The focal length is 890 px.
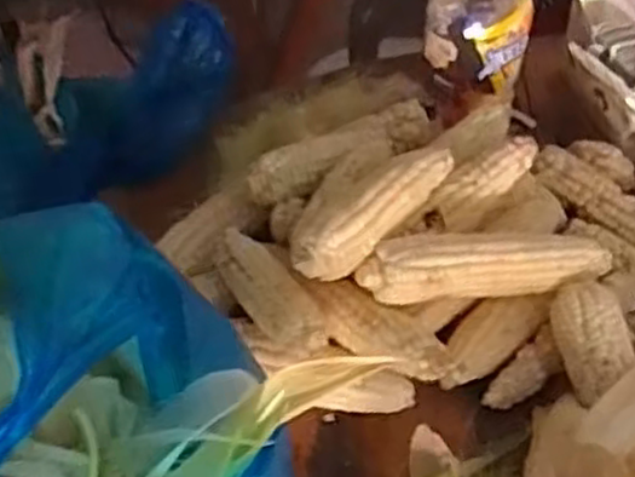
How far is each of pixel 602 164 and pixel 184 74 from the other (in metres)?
0.421

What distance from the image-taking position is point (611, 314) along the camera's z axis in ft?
2.219

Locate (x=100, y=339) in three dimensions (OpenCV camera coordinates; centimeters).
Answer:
(-10.4, 4.9, 43.1)

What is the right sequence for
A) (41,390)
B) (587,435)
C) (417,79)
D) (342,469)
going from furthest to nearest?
(417,79)
(342,469)
(587,435)
(41,390)

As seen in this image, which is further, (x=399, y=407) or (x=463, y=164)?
(x=463, y=164)

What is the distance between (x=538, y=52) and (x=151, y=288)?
67.6 cm

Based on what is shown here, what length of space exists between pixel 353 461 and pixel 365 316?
4.44 inches

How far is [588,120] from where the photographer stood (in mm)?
935

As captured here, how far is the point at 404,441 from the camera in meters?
0.682

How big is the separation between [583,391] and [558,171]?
0.782 feet

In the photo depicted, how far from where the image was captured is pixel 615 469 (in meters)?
0.604

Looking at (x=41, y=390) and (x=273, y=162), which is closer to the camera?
(x=41, y=390)

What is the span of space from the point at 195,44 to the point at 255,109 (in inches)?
3.46

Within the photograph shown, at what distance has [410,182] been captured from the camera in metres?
0.699

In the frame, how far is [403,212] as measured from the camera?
0.691m

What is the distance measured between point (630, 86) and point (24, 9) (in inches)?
31.95

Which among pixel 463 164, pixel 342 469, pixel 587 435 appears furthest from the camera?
pixel 463 164

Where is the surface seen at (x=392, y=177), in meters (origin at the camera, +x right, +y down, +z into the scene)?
(0.058, -0.048, 0.691)

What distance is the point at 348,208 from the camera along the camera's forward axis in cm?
66.8

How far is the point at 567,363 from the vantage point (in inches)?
27.16

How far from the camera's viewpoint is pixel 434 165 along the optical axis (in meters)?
0.725

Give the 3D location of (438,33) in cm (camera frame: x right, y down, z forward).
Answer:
(11.7, -19.8, 85.3)

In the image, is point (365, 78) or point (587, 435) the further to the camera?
point (365, 78)
